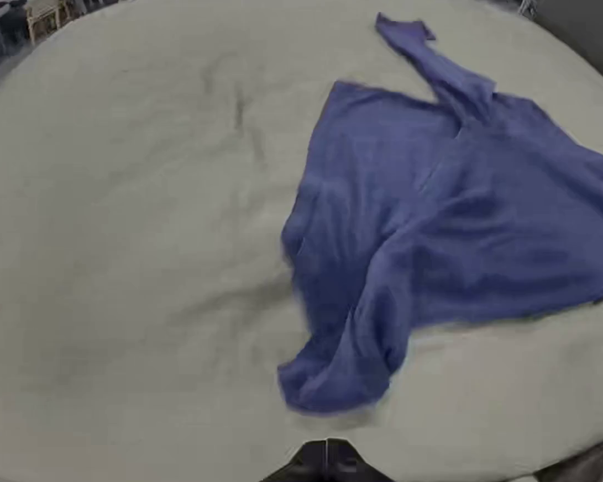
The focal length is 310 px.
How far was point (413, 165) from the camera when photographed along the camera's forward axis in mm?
280

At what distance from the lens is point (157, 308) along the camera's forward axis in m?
0.21

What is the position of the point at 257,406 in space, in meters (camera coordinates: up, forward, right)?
(-0.103, 0.179, -0.029)

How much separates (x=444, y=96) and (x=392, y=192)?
213 millimetres

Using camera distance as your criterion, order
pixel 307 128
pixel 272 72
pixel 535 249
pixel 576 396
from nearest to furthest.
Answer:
pixel 576 396 → pixel 535 249 → pixel 307 128 → pixel 272 72

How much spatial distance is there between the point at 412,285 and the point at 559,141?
0.34m

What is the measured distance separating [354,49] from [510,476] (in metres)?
0.55

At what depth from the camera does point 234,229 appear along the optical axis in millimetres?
242

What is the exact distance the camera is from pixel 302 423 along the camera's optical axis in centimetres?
17.2

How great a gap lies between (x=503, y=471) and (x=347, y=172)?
0.27 m

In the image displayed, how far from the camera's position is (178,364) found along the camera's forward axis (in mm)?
191

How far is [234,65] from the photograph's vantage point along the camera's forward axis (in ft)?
1.33

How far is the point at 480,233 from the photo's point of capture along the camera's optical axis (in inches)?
9.28

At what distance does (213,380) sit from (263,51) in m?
0.46

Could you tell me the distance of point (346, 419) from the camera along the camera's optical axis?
0.17 meters

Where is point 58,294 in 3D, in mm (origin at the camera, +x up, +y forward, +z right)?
(-35, 223, -214)

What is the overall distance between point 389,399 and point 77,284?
10.37 inches

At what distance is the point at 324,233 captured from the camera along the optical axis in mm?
235

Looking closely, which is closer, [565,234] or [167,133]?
[565,234]

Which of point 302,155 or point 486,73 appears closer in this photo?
point 302,155

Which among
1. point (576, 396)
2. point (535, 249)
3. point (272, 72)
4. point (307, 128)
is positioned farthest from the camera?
point (272, 72)

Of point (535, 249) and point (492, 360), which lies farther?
point (535, 249)

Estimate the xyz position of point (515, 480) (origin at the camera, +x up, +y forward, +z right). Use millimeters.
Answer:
(-162, 141, 153)
